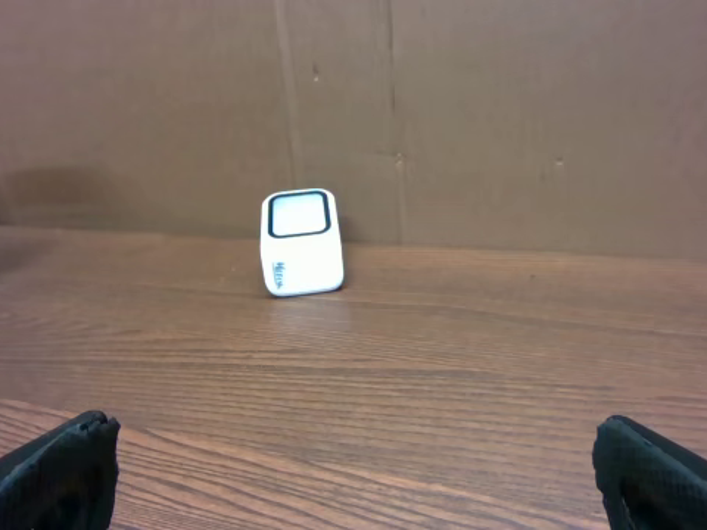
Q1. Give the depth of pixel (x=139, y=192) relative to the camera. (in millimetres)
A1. Roughly 779 mm

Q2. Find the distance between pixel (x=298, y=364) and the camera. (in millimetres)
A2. Roughly 430 mm

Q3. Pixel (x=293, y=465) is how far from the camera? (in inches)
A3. Roughly 12.9 in

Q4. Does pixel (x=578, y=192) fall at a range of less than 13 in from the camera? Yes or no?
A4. No

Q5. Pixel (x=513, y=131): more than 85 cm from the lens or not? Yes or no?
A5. No

